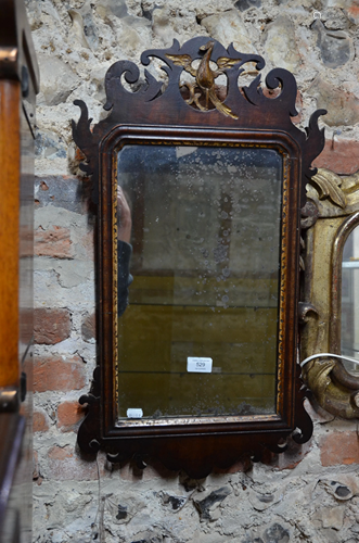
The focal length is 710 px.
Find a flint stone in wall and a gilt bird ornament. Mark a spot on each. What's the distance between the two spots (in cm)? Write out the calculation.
Flint stone in wall: pixel (282, 45), depth ≈ 132.9 cm
Gilt bird ornament: pixel (205, 78), depth ≈ 123.6 cm
Difference in the image plane ≈ 17.2 cm
Depth difference = 132.9 − 123.6 = 9.3 cm
Straight-line distance = √(difference in the image plane² + depth difference²) = √(17.2² + 9.3²) = 19.6 cm
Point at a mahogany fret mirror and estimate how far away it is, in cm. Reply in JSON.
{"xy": [197, 259], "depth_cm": 124.5}
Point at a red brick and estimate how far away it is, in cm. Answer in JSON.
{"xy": [69, 466], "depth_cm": 126.2}
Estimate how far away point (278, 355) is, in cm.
126.0
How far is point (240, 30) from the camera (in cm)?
131.5
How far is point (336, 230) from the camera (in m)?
1.304
